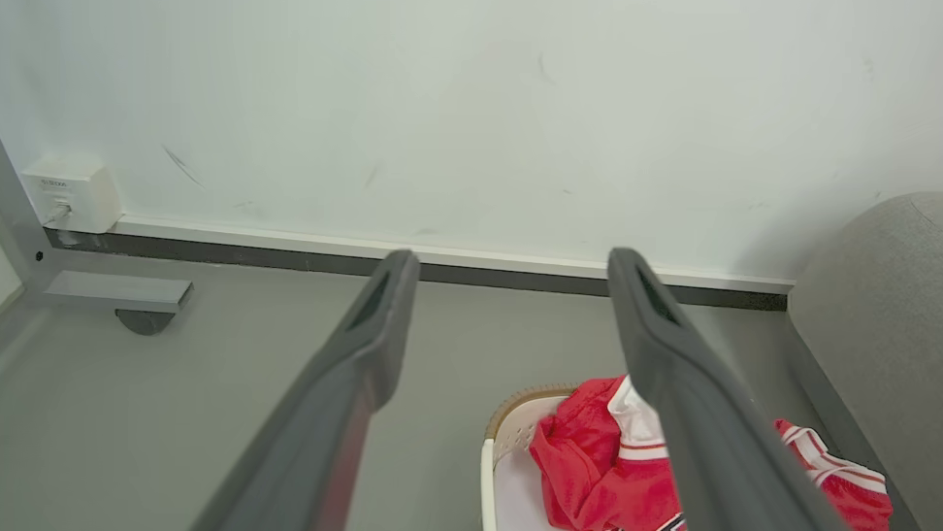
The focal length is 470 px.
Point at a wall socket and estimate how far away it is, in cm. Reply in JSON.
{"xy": [67, 182], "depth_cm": 60.7}
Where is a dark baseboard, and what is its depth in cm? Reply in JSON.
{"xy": [123, 245], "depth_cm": 71.0}
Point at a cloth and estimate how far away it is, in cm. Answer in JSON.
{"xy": [598, 444], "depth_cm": 47.8}
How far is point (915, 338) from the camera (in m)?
0.50
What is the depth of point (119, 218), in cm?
68.7
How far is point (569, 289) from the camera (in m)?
0.82
